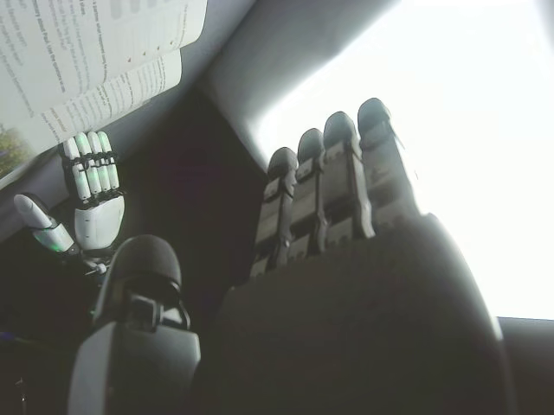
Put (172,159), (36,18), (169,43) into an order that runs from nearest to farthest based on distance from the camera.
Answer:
1. (36,18)
2. (169,43)
3. (172,159)

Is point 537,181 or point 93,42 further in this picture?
point 537,181

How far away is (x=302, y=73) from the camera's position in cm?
52.6

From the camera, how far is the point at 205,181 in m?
0.913

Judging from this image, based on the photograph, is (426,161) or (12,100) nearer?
(12,100)

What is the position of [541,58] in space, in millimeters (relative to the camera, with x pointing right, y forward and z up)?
(306, 347, 204)

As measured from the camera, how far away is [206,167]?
0.907m

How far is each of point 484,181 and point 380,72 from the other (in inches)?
9.89

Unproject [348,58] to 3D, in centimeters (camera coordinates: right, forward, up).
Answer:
(8.6, 46.8, 26.7)

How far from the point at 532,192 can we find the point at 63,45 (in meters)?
0.605

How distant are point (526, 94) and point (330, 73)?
0.292m

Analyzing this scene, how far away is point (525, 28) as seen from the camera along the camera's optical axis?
338 millimetres

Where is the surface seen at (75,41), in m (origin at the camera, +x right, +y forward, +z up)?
(-0.163, 0.205, 0.132)

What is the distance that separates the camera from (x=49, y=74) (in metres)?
0.209

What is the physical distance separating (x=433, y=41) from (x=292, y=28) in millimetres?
228

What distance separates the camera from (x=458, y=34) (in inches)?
14.84

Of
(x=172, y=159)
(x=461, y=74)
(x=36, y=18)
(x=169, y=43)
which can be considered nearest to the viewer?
(x=36, y=18)

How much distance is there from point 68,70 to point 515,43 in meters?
0.486

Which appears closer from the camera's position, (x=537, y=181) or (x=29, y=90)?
(x=29, y=90)

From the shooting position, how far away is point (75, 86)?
23.9cm

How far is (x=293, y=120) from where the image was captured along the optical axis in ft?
1.989

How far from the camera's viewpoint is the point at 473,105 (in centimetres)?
41.9

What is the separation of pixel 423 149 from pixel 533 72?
175 millimetres
